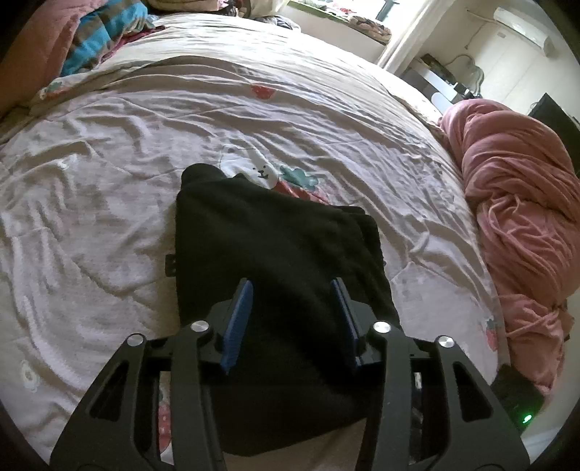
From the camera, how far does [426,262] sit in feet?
1.029

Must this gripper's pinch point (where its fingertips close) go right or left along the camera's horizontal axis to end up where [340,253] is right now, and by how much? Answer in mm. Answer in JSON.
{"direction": "right", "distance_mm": 47}

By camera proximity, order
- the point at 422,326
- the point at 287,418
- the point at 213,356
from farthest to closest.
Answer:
the point at 422,326, the point at 287,418, the point at 213,356

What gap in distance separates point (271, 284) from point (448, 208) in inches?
18.69

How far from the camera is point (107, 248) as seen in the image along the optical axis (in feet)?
0.555

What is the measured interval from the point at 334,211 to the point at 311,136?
18.4cm

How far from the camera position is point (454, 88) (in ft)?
5.336

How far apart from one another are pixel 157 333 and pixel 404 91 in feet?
4.768

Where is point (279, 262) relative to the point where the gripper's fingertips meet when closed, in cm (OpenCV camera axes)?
(-0.8, -1.1, 4.1)

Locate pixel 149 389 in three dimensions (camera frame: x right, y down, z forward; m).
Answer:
(-0.046, 0.052, 0.049)

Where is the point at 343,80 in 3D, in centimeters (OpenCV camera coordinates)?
(18.7, -52.8, 63.7)

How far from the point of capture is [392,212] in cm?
33.4

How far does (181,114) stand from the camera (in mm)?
283

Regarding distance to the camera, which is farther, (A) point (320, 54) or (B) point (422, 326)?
(A) point (320, 54)

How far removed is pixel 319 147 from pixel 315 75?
1.381ft

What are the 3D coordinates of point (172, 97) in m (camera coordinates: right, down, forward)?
(-0.197, -0.224, 0.288)

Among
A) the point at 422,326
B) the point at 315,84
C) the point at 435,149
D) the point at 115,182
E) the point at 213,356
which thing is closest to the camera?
the point at 213,356

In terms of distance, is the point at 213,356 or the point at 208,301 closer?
the point at 213,356

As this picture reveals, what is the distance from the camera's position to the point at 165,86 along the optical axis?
0.293 metres

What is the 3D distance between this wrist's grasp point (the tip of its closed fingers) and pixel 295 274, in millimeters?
39

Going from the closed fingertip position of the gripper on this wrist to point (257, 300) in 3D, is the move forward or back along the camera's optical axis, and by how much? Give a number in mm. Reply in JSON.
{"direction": "forward", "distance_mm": 20}

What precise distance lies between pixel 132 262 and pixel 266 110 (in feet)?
1.046

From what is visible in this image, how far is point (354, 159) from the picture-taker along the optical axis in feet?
1.212

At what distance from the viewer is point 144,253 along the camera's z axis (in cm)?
18.4

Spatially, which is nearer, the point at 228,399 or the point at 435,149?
the point at 228,399

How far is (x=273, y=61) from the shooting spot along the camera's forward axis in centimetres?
53.8
